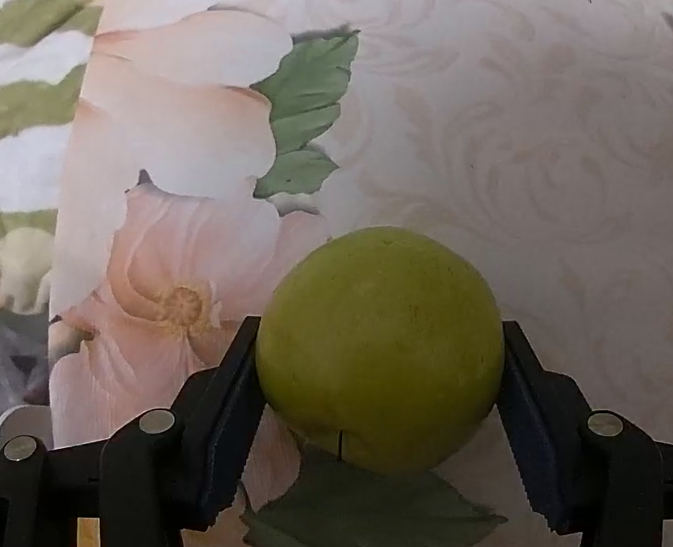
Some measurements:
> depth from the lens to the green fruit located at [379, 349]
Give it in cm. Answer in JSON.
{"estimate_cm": 8.6}
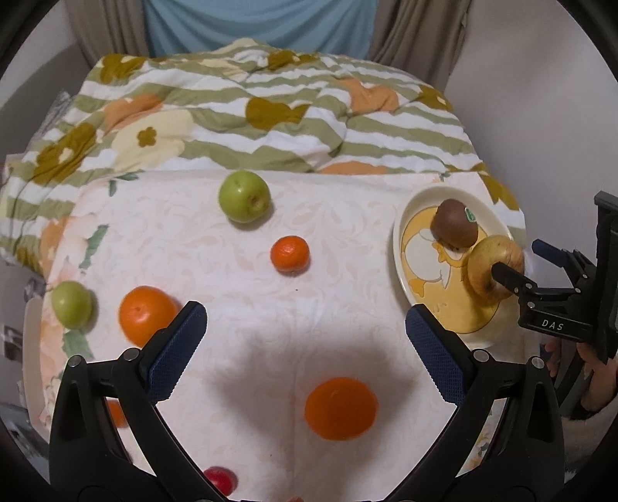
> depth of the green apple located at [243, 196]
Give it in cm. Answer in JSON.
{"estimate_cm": 21.6}
